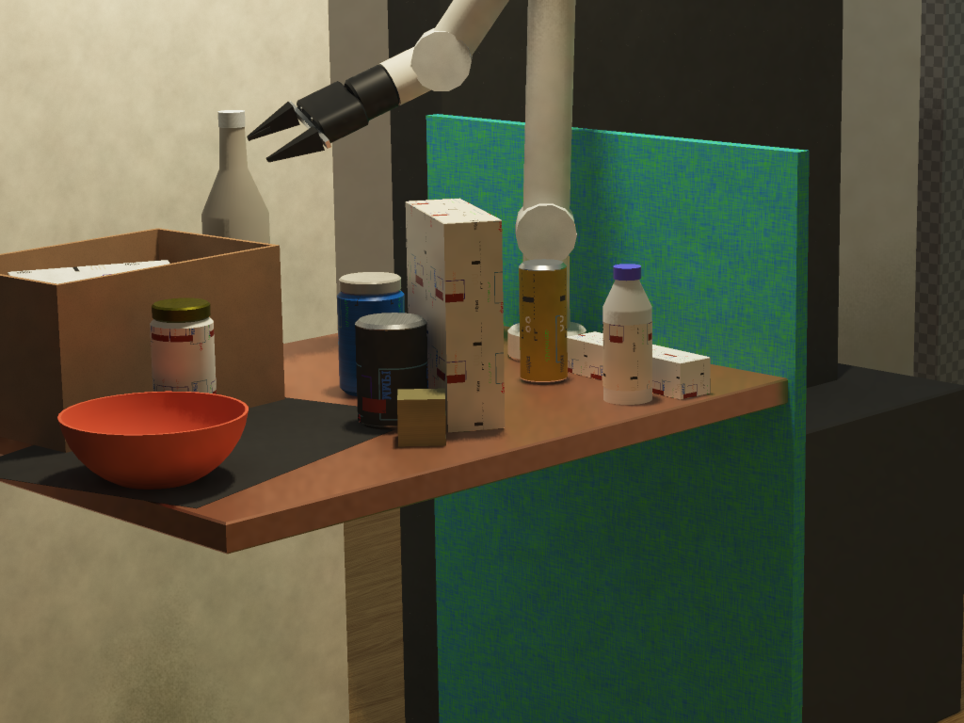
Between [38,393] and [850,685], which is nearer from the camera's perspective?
[38,393]

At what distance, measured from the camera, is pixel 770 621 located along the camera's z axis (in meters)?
2.736

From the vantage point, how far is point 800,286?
2636mm

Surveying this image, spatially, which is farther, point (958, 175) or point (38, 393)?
point (958, 175)

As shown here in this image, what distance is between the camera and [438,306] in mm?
2437

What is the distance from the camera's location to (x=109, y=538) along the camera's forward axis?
3027mm

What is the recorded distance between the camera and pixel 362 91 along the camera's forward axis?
274.9 cm

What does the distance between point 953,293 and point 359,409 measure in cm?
327.0

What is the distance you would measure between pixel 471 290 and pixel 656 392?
290mm

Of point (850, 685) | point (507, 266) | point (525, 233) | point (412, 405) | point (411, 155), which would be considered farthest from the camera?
point (850, 685)

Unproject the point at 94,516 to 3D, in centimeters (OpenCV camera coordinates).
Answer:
(-48.8, 19.5, 300.6)

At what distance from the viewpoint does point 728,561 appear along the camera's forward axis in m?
2.769

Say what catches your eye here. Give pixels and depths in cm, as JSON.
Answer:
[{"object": "box", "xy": [459, 307], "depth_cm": 241.2}, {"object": "can", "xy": [543, 321], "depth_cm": 262.8}]

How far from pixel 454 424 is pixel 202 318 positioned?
0.279m

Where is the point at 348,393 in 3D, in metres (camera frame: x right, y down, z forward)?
(-0.146, 0.035, 2.610)

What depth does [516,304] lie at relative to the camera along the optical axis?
2.956 metres

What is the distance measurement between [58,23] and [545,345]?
28.94 inches

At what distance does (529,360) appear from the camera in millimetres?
2643
